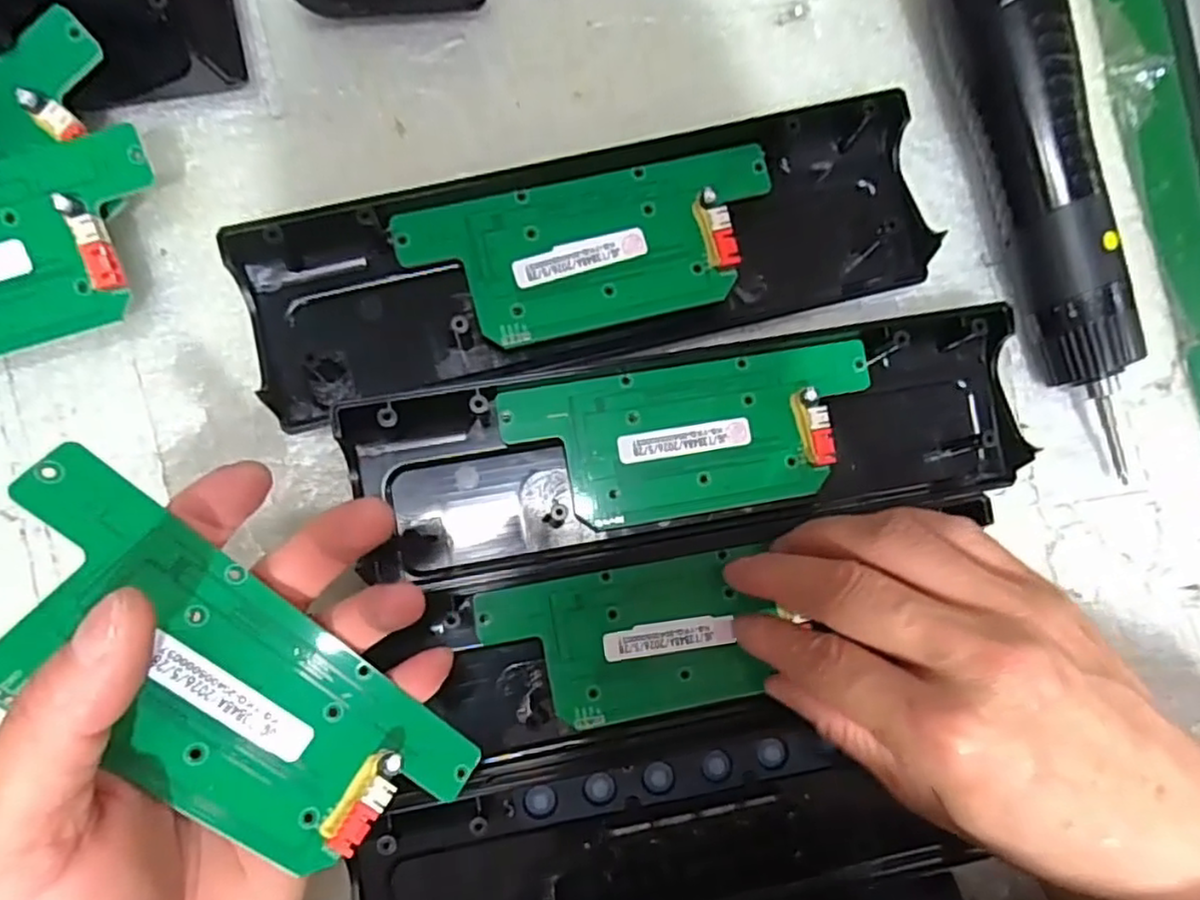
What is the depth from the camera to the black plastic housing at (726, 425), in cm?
25.1
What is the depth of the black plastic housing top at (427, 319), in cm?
24.8
